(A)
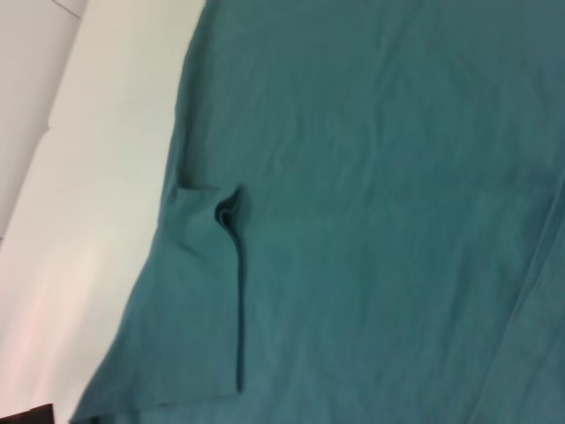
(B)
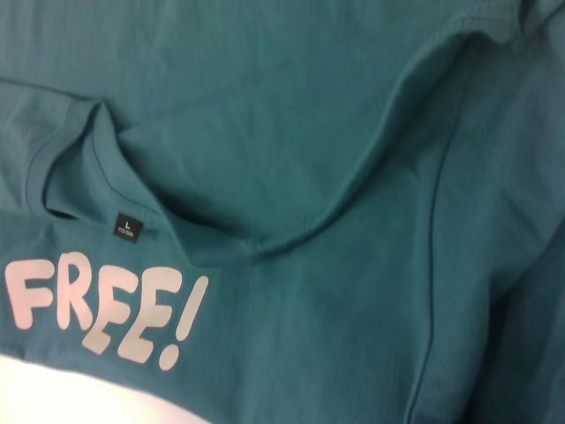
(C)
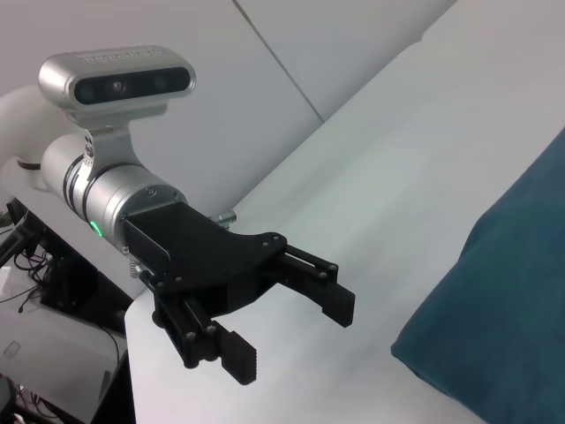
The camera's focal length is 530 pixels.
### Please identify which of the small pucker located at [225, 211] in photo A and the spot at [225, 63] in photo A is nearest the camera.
The small pucker located at [225, 211] in photo A

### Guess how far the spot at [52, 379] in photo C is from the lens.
170.1 centimeters

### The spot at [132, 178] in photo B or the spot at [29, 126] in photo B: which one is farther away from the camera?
The spot at [29, 126] in photo B

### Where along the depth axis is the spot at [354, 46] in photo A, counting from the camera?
43.2 centimeters

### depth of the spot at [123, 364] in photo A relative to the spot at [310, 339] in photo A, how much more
11.9 centimeters

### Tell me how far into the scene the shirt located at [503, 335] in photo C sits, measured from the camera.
31.9 centimeters

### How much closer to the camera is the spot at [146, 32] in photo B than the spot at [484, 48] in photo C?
30.2 centimeters

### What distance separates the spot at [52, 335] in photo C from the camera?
169.3 centimeters

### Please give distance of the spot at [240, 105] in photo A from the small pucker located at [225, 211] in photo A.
11.1 centimeters

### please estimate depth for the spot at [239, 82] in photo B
29.5 centimeters

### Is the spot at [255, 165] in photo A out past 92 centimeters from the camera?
No

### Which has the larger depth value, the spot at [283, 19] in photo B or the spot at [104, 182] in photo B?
The spot at [104, 182] in photo B

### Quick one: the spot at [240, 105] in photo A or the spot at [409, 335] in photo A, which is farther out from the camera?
The spot at [240, 105] in photo A

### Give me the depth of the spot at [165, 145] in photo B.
31.3 centimeters

